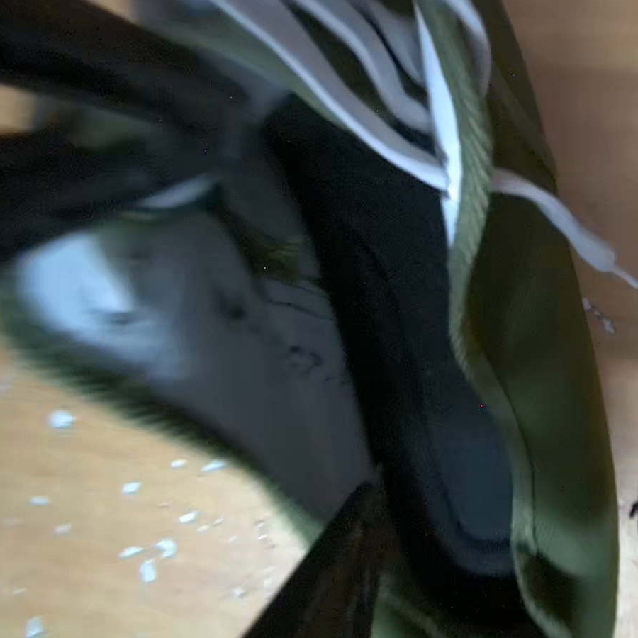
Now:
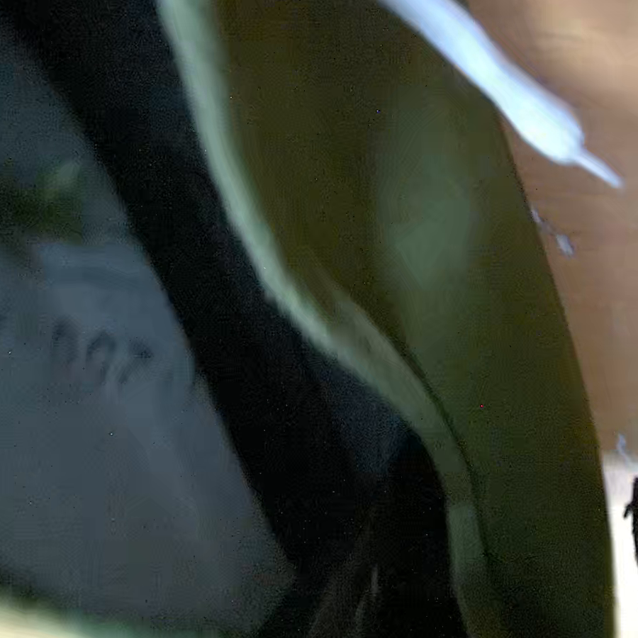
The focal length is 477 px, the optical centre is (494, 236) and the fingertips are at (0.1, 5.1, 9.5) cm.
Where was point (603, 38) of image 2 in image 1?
out of view
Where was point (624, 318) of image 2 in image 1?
out of view
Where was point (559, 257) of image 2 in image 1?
[604, 336]
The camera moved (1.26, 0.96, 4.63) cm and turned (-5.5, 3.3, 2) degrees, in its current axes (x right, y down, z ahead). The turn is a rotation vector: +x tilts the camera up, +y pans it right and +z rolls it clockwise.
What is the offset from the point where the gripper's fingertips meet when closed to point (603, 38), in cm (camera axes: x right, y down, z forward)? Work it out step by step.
Match in image 1: out of view, so can't triangulate
Estimated depth: about 11.9 cm
Right of the camera: about 2.7 cm
Down from the camera: about -4.6 cm
From the fingertips = (right, down, depth) - fingertips = (2.7, -4.6, 11.9) - (0.1, 5.1, 9.5) = (2.6, -9.7, 2.4) cm
Would the fingertips close on that exact spot? no
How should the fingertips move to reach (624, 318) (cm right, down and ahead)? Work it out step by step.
Match in image 1: out of view, so can't triangulate
Estimated depth: about 12.2 cm
Right of the camera = (x - centre x) * depth / focal length = (624 - 494) * 12.2 / 477 = 3.3 cm
Down from the camera = (y - centre y) * depth / focal length = (318 - 236) * 12.2 / 477 = 2.1 cm
From the fingertips = (right, down, depth) - fingertips = (3.3, 2.1, 12.2) - (0.1, 5.1, 9.5) = (3.2, -3.0, 2.7) cm
Would the fingertips close on that exact spot? no
